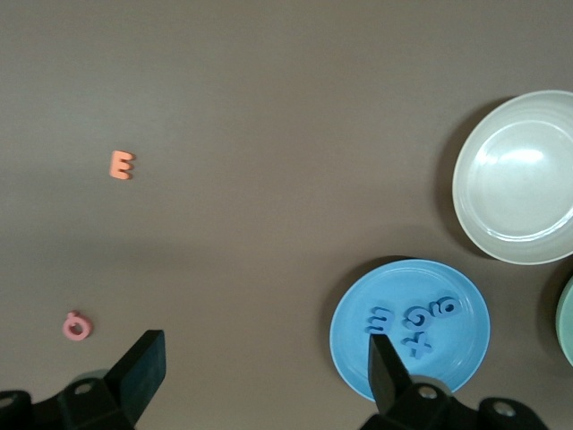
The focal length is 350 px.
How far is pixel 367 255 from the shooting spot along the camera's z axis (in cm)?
43.2

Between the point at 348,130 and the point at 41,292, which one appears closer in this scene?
the point at 348,130

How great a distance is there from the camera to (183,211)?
0.422 metres

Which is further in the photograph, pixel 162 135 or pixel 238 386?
pixel 238 386

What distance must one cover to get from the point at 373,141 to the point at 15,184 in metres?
0.434

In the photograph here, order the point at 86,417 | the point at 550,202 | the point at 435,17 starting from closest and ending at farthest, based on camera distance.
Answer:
the point at 86,417, the point at 435,17, the point at 550,202

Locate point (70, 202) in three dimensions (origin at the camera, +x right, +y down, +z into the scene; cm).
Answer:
(-26.7, -1.9, 42.0)

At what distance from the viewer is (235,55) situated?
0.391m

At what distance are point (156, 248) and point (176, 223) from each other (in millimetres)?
42

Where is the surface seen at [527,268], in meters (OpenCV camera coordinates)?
(0.302, 0.063, 0.435)

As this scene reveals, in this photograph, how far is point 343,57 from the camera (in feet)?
1.283

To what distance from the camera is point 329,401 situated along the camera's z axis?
46.7 cm

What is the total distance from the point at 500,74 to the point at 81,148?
0.495 metres

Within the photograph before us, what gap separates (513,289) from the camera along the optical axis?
0.440m

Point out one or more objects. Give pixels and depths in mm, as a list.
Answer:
- blue plate (466,349): 440 mm

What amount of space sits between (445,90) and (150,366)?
40.7cm

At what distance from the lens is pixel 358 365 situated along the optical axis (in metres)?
0.448

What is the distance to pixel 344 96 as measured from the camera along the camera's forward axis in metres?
0.398
